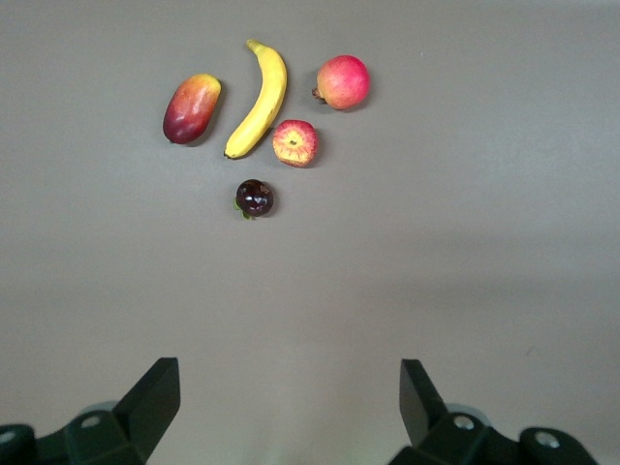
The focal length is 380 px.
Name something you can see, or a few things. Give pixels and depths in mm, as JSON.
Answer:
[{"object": "apple", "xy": [294, 142], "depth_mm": 565}, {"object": "banana", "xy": [262, 97], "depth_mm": 583}]

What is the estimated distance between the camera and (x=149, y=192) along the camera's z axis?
0.655 meters

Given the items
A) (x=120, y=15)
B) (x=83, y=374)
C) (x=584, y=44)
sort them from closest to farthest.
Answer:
(x=584, y=44), (x=120, y=15), (x=83, y=374)

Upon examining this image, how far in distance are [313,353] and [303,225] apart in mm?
230

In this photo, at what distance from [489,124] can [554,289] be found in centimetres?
29.5

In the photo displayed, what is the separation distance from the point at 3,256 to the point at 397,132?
745 mm

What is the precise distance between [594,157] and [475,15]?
29.5 cm

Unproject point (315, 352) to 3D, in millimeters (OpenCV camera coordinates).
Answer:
(4, 206, 670)

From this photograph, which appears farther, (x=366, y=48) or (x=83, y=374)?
(x=83, y=374)

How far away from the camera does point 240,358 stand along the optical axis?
0.682 m

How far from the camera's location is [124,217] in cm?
66.4

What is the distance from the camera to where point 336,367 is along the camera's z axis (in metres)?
0.671

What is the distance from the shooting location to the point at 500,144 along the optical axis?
60.2 cm

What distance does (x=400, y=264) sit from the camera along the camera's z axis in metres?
0.638

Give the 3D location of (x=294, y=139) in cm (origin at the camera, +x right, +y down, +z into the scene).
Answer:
(-2.7, -14.7, 56.4)

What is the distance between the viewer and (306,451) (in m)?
0.697

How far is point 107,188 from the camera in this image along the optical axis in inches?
25.96

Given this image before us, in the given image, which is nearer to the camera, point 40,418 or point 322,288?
point 322,288
